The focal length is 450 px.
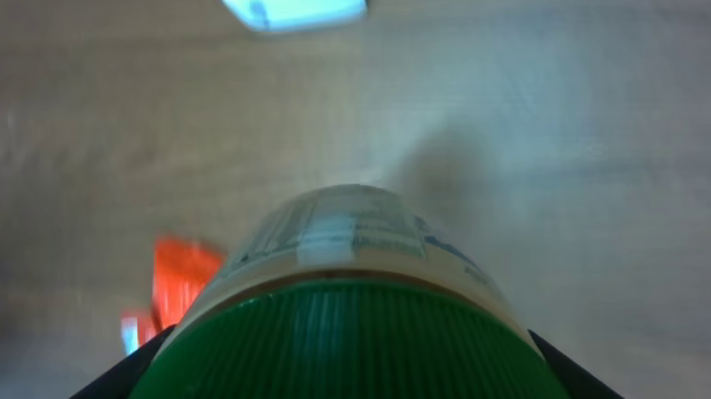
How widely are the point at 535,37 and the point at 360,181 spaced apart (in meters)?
0.15

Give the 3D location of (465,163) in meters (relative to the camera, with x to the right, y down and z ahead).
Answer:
(0.075, -0.024, 0.302)

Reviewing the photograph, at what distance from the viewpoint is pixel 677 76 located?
270 mm

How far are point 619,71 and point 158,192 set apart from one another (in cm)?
34.3

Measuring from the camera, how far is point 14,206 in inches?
15.37

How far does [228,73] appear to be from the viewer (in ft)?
1.10

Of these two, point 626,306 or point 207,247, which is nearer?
point 626,306

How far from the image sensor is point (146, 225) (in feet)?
1.19

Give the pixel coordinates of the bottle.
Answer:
[334,237]

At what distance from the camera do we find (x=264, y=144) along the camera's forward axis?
333 millimetres

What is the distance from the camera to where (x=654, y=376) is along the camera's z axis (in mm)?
286

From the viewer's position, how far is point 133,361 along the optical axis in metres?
0.08

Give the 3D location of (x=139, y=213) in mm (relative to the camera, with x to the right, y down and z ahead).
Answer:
(-176, 11, 362)

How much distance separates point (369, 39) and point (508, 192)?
0.468 feet

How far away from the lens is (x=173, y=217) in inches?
13.98

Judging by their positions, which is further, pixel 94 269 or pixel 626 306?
pixel 94 269

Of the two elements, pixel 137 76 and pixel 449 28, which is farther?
pixel 137 76

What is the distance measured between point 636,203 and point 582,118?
6.3cm
